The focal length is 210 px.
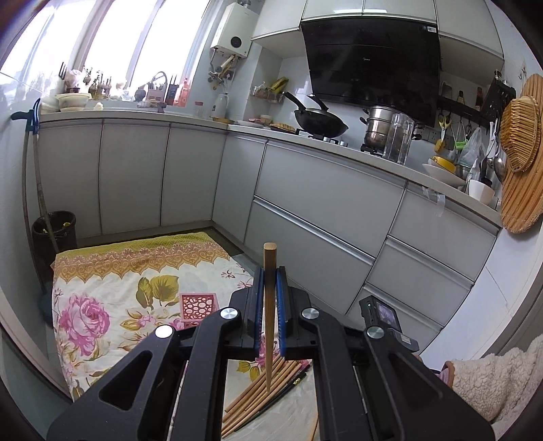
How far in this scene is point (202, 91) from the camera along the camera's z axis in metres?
1.488

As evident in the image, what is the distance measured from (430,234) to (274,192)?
76.8 centimetres

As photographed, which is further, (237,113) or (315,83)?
(237,113)

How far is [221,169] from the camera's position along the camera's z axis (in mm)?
1369

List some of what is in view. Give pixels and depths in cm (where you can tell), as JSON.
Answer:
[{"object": "dark bin", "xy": [57, 231]}, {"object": "wok", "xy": [319, 124], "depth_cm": 105.9}, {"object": "wooden chopstick", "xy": [270, 271], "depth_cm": 12.2}]

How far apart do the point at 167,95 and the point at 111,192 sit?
3.119 ft

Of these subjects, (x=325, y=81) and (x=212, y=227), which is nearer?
(x=325, y=81)

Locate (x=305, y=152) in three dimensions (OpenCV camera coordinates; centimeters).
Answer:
(15.7, -32.1, 91.7)

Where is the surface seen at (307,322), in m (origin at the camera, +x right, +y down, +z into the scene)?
(0.014, 0.040, 0.075)

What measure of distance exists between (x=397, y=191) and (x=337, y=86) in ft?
3.123

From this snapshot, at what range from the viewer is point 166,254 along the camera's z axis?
626 millimetres

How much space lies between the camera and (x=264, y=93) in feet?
4.900

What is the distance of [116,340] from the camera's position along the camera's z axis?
0.295 m

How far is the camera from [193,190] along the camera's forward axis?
4.288 feet

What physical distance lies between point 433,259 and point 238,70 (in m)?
2.023

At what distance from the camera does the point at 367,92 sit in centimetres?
105.4

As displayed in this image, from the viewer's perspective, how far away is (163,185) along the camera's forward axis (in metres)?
1.127

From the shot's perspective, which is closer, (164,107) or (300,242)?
(300,242)
